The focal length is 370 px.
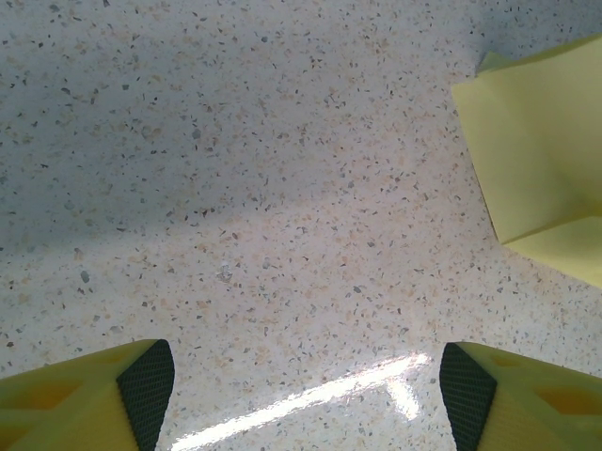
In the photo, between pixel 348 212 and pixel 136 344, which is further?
pixel 348 212

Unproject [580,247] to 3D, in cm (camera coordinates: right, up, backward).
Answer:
(16.4, -1.3, -21.2)

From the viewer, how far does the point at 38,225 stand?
16.5 centimetres

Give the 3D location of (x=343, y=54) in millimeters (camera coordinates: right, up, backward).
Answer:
(24, 96, -204)

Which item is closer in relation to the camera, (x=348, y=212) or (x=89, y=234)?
(x=89, y=234)

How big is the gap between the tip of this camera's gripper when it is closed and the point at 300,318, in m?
0.104

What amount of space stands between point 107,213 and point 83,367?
4.53 inches

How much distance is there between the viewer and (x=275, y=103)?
0.194m

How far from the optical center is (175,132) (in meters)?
0.181

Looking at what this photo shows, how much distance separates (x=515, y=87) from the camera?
8.73 inches

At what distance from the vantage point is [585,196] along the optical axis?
0.232m

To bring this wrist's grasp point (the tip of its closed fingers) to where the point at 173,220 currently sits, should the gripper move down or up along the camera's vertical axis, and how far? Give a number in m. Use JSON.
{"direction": "up", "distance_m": 0.037}

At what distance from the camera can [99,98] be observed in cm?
17.2

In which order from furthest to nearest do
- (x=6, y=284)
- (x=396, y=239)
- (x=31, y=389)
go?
(x=396, y=239)
(x=6, y=284)
(x=31, y=389)

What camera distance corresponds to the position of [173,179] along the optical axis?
0.180 meters

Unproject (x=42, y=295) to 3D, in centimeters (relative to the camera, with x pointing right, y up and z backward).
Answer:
(-11.7, -3.2, -16.5)

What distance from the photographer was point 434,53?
0.220 m

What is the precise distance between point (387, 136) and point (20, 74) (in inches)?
7.22

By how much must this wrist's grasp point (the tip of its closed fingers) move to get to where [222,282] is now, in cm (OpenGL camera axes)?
(-4.1, 0.5, -9.2)

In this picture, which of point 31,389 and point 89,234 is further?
point 89,234

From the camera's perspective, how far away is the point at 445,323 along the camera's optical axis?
0.219 m

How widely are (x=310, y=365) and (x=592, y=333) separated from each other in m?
0.202

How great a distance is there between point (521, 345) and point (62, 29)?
0.311 m

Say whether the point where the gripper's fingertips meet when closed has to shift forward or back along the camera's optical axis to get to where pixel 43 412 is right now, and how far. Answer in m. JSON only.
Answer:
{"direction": "back", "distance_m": 0.034}

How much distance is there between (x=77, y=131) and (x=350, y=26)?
15.3cm

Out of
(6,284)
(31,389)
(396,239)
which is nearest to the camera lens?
(31,389)

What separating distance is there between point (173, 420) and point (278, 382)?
5.4 centimetres
